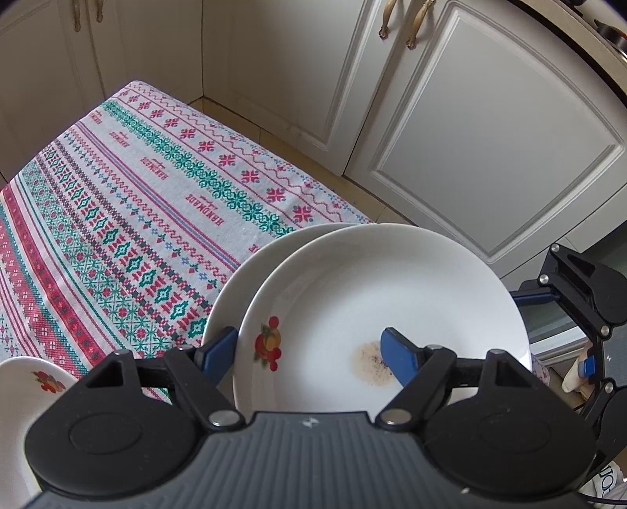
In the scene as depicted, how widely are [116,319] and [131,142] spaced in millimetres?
180

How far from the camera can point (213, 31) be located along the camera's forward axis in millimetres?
670

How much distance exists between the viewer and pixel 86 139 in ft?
0.742

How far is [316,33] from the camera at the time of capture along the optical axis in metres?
0.538

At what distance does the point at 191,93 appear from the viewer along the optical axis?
2.912 ft

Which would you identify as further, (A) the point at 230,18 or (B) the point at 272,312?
(A) the point at 230,18

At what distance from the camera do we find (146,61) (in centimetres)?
61.7

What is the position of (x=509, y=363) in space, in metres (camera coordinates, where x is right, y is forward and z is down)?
(0.068, 0.079, 0.034)

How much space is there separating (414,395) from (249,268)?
112mm

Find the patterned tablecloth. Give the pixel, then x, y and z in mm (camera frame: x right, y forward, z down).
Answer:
(129,219), at (-145, 201, -36)

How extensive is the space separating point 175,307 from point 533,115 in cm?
66.4

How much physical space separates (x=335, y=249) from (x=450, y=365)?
0.092 meters

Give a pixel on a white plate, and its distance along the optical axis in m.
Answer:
[372, 289], 0.169 m

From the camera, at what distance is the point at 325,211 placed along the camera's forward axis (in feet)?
0.773

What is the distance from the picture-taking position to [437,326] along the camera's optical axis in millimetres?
168

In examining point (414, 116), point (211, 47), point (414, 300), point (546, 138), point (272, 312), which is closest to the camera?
point (272, 312)

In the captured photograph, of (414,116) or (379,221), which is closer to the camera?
(414,116)

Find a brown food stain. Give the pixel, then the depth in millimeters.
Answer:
[370,364], 154 millimeters

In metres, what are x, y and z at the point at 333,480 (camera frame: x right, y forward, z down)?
(0.004, 0.042, 0.039)

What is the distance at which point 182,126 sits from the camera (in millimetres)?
249
